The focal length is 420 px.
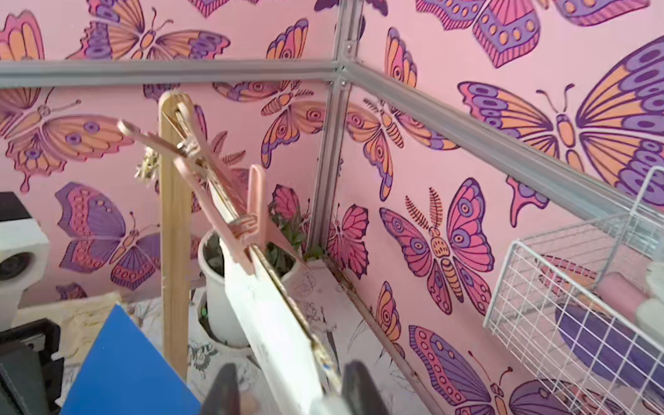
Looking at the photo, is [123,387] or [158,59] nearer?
[123,387]

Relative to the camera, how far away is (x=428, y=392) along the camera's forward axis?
728 millimetres

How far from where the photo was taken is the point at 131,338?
18.7cm

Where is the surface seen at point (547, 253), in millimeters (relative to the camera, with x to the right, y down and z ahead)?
(245, 45, 526)

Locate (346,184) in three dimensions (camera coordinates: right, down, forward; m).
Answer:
(0.025, -0.049, 0.869)

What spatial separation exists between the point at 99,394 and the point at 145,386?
0.087 ft

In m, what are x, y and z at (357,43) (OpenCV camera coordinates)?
(0.044, -0.288, 0.766)

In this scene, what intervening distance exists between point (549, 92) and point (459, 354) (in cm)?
37.3

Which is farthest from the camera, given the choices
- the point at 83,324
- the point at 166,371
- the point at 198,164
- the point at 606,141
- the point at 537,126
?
the point at 83,324

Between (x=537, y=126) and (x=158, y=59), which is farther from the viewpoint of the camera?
(x=158, y=59)

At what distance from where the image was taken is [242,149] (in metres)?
0.792

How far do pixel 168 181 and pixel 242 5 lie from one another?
41.4 cm

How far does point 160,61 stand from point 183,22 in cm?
6.9

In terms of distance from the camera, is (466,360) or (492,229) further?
(466,360)

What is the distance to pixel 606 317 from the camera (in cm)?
38.3

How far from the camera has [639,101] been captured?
1.376 ft

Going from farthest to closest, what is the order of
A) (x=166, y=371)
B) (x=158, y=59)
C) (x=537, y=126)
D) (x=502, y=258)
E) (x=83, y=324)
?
(x=83, y=324) > (x=158, y=59) > (x=502, y=258) > (x=537, y=126) > (x=166, y=371)

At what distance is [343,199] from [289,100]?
0.226m

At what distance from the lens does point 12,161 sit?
60.3cm

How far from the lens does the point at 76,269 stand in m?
0.741

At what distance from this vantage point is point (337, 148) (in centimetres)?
86.8

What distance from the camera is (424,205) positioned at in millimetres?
686

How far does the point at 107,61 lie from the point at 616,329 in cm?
67.3
